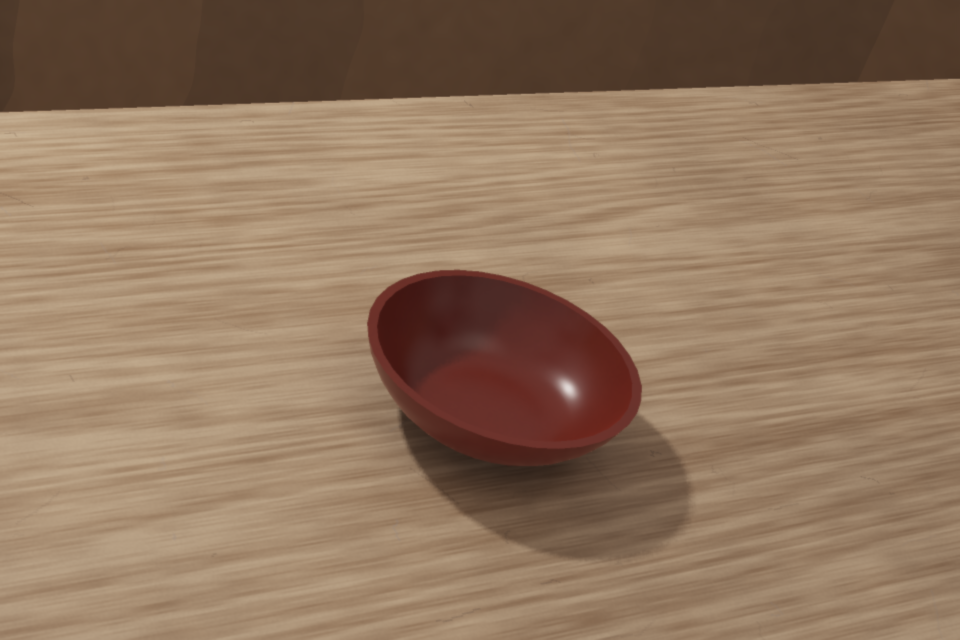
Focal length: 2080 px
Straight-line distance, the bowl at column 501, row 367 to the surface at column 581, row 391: 26mm.
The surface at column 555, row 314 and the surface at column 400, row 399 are 77mm apart.
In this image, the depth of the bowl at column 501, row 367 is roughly 641mm.
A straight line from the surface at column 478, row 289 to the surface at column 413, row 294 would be 24mm long.
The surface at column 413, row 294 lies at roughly 631mm from the camera.
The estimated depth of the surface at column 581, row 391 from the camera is 633mm.
